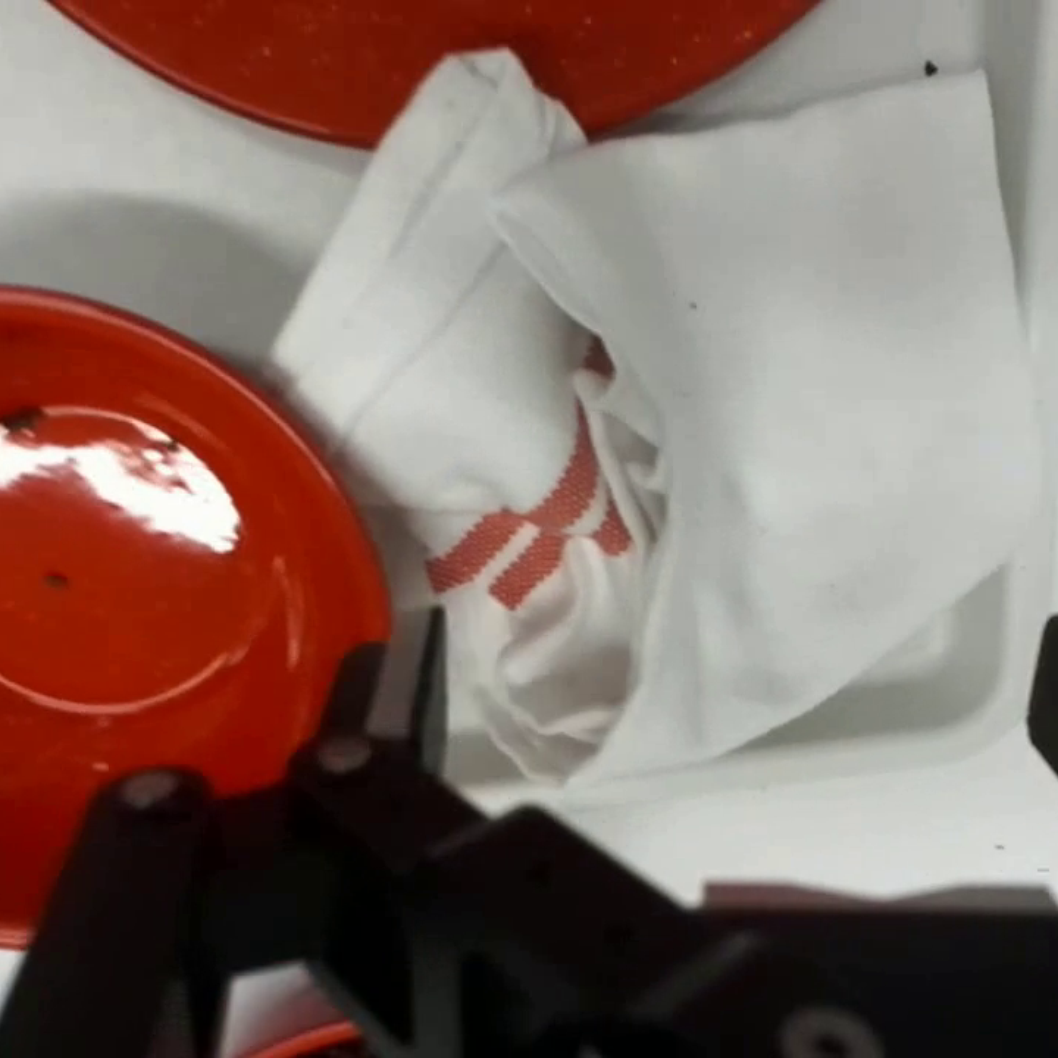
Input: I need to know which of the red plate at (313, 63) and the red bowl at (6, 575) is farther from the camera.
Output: red bowl
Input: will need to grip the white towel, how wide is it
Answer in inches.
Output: 7
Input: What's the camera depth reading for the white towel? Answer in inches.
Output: 11
